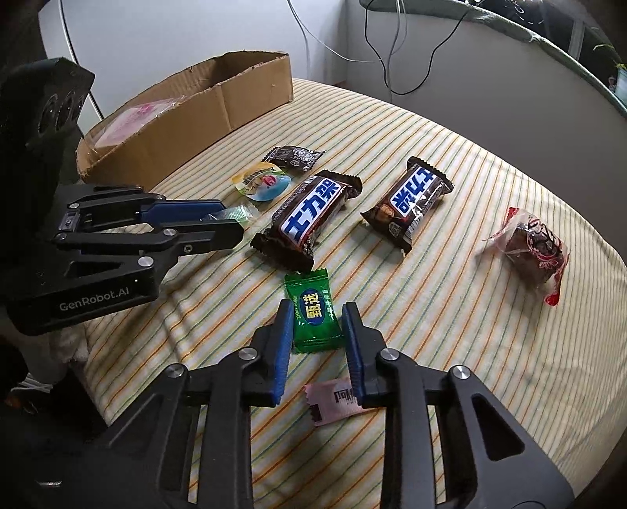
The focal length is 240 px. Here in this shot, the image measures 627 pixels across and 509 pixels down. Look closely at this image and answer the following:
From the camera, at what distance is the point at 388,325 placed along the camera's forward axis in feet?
0.399

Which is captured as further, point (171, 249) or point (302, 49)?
point (302, 49)

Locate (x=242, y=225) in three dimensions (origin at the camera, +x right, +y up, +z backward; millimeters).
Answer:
(-46, 14, -148)

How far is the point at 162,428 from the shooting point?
0.039 meters

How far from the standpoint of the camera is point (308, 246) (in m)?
0.135

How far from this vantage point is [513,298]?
11.9cm

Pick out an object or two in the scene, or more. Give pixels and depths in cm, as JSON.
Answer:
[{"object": "pink wrapped candy", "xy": [337, 401], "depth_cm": 9.6}, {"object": "green wrapped candy", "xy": [314, 313], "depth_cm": 12.0}]

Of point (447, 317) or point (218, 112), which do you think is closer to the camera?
point (447, 317)

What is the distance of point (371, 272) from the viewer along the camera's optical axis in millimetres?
139

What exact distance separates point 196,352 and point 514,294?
20.3 centimetres

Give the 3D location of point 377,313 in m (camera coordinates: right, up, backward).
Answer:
(0.034, -0.036, -0.126)

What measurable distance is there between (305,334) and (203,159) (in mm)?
191

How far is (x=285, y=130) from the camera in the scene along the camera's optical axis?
0.727ft

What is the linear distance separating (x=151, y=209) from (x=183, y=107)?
0.106 metres

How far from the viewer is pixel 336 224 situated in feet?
0.518

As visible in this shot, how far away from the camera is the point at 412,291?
13.1cm

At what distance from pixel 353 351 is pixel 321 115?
0.235 meters

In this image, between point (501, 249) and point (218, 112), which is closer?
point (501, 249)
